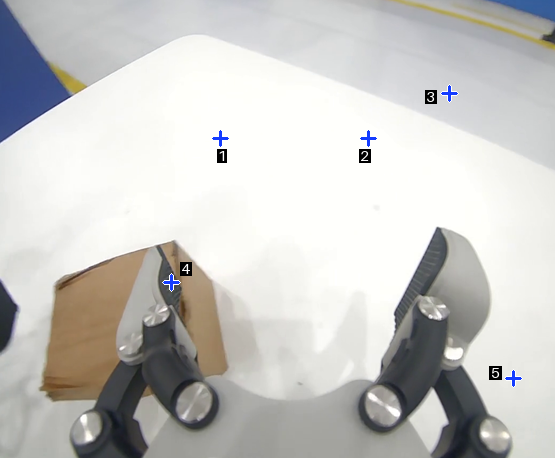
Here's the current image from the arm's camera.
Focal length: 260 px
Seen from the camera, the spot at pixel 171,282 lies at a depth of 10.6 centimeters.
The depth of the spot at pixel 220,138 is 35.1 centimeters.
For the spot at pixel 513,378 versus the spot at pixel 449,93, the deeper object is the spot at pixel 449,93.
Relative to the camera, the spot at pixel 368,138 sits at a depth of 33.5 centimeters.
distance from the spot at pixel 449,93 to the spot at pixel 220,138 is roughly 174.0 centimeters
